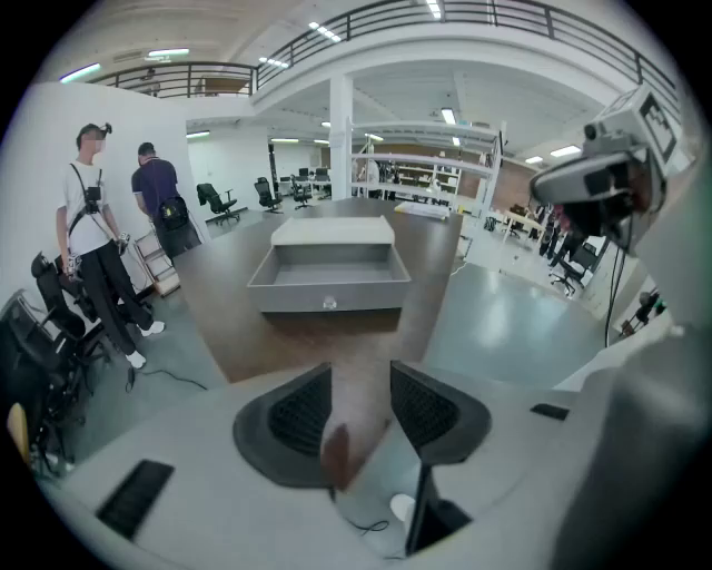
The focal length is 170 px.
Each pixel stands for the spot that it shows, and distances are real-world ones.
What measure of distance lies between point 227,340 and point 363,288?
0.771ft

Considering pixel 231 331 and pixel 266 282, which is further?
pixel 266 282

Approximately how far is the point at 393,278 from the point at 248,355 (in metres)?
0.284

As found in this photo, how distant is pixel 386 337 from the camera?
24.1 centimetres

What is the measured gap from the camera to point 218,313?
10.54 inches

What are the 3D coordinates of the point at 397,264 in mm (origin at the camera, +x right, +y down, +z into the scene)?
(72, -34, 306)

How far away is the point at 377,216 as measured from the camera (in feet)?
2.716

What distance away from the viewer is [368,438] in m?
0.135

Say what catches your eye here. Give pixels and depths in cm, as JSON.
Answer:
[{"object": "drawer", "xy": [328, 277], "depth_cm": 34.2}]

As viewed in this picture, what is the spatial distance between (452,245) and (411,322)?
1.378ft

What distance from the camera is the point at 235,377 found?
17.6 cm

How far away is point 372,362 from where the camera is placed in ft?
0.682

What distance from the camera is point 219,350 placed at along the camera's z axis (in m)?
0.206

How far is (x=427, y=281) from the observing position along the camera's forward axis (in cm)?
36.1

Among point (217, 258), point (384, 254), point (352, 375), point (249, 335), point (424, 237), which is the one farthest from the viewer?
point (424, 237)

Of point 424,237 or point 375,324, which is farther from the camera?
point 424,237

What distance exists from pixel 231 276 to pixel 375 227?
0.384m

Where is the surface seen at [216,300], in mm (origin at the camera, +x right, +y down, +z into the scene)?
(-306, 37, 297)
